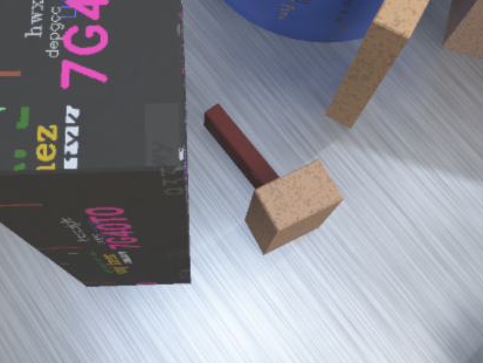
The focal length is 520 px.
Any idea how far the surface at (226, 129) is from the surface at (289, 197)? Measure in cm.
6.7 centimeters.
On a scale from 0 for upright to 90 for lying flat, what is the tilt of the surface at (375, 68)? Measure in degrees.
0 degrees.
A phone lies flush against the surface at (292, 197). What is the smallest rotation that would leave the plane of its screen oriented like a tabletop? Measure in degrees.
0 degrees.
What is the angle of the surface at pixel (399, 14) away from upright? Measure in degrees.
90 degrees.
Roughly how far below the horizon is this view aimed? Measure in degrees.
69 degrees.
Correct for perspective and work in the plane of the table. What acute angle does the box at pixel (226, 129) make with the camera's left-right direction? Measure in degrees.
52 degrees.
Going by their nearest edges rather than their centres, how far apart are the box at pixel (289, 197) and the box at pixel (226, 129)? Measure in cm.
0.5 centimeters.
